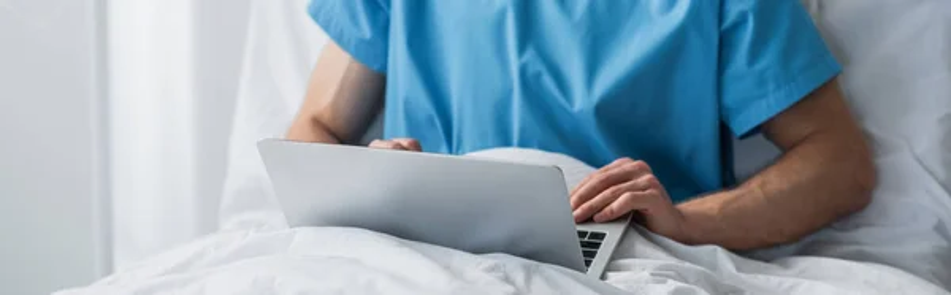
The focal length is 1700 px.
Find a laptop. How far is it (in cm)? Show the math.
Pixel: (439, 200)
Opposite edges: (265, 165), (620, 235)
Size in the image = √((620 - 265)² + (235 - 165)²) = 362 px
Physical size ≈ 35.0 cm
Distance = focal length · physical size / size in the image = 1700 · 35.0 / 362 = 164.4 cm
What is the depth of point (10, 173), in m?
2.333
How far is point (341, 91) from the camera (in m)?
2.229
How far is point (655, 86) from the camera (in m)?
2.033
